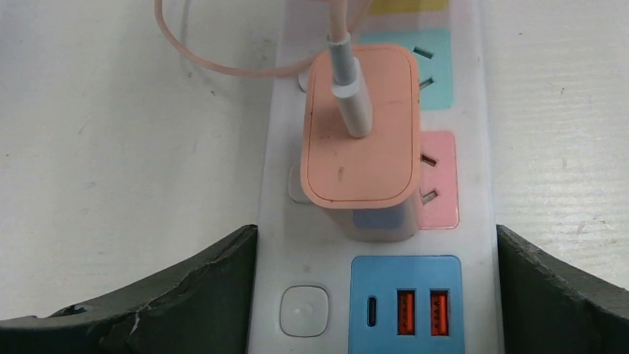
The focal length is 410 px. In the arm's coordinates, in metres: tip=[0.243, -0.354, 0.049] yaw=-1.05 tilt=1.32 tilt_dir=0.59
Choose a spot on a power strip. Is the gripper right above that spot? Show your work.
Power strip: pixel (377, 327)
Going straight down, the gripper lands at: (365, 235)
Offset right in the image ~ 0.008 m
Offset up in the image ~ -0.034 m
Image right, in the arm's axes = (cos(yaw), sin(yaw)) = (cos(-1.05), sin(-1.05)) = (0.498, -0.867)
Image up, in the arm's axes = (-sin(yaw), cos(yaw)) = (0.867, 0.498)
Move = offset right * image right + offset up * image up = 0.008 * (0.498, -0.867) + (-0.034) * (0.867, 0.498) = (-0.025, -0.024) m
Goal = tip + move = (0.243, -0.354) + (-0.025, -0.024) = (0.218, -0.378) m
Length of the move = sqrt((-0.025)**2 + (-0.024)**2) = 0.035 m
Lined up (within 0.02 m)? 0.035 >= 0.02, so no
